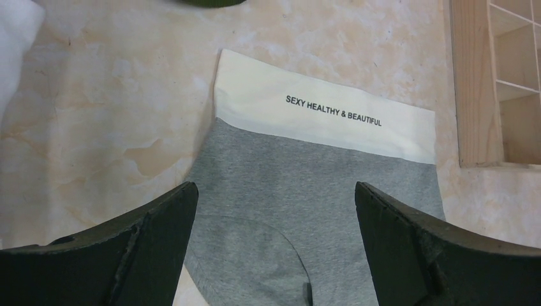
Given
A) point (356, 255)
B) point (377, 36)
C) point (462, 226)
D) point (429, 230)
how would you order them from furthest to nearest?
point (462, 226) → point (377, 36) → point (356, 255) → point (429, 230)

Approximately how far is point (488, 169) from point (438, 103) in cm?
11.8

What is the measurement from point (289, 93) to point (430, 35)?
25.4cm

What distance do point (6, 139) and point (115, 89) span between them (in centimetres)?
8.0

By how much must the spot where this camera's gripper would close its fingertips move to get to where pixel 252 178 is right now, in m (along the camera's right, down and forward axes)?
(-0.021, 0.005, 0.115)

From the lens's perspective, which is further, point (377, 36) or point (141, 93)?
point (377, 36)

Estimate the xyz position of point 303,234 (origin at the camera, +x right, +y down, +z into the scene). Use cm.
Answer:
(2.9, 8.3, 28.0)

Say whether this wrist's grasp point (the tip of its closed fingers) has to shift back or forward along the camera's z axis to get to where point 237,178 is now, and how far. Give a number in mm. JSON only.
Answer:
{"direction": "forward", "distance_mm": 109}

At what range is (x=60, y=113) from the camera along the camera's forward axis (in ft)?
0.684

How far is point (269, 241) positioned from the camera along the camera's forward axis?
0.868 feet

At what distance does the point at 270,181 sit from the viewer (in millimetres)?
272

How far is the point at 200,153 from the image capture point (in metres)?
0.247

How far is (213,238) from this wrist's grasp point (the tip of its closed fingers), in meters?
0.123

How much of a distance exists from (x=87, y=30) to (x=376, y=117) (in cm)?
30.3

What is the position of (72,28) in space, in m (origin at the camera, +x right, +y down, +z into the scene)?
(-0.162, -0.100, 0.217)

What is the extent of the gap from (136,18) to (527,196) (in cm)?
60.5

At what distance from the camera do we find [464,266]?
2.45 inches

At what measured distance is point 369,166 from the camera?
32.1 centimetres

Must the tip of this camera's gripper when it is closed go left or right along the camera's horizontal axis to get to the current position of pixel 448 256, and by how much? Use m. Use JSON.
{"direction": "right", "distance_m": 0.043}

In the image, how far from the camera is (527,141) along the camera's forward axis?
409 millimetres

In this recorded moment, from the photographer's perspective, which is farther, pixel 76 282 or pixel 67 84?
pixel 67 84

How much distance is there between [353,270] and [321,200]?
8.4cm

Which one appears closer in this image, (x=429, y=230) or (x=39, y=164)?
(x=429, y=230)

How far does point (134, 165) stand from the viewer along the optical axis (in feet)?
0.739

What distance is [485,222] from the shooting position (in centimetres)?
39.8

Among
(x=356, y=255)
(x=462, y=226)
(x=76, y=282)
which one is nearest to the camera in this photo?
(x=76, y=282)

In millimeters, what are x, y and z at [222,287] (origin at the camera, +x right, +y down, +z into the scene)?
(-47, 119, 243)
